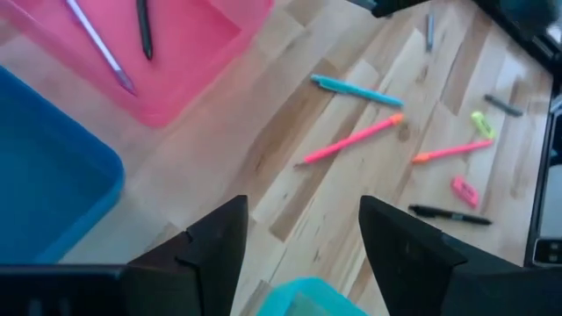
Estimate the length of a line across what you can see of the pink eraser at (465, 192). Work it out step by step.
Real size ≈ 4.9 cm
Edge pixels: (452, 179), (477, 203)
Size in the image = √((477 - 452)² + (203 - 179)²) = 35 px
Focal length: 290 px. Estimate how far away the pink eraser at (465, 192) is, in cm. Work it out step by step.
Depth = focal length · real size / size in the image = 290 · 4.9 / 35 = 40.6 cm
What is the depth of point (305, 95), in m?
0.351
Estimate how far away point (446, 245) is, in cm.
6.8
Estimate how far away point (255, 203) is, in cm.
28.9
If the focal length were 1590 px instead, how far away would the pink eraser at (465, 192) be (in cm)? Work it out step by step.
Depth = focal length · real size / size in the image = 1590 · 4.9 / 35 = 222.6 cm
